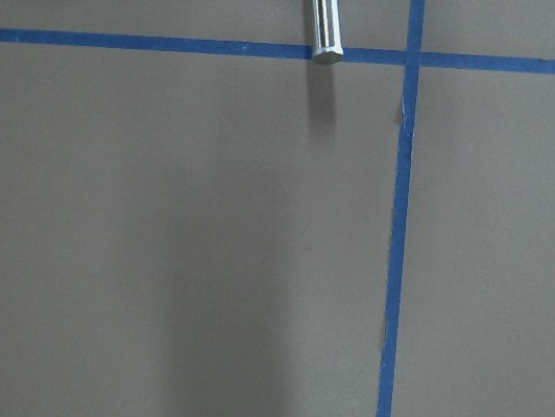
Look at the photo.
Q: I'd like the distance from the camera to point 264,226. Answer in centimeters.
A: About 34.3 cm from the camera.
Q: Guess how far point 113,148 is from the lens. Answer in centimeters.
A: Around 35.1 cm.
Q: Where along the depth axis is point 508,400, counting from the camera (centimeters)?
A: It's roughly 33.3 cm from the lens.
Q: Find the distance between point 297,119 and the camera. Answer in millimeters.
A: Approximately 339 mm.
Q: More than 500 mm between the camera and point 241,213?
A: no
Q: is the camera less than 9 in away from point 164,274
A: no
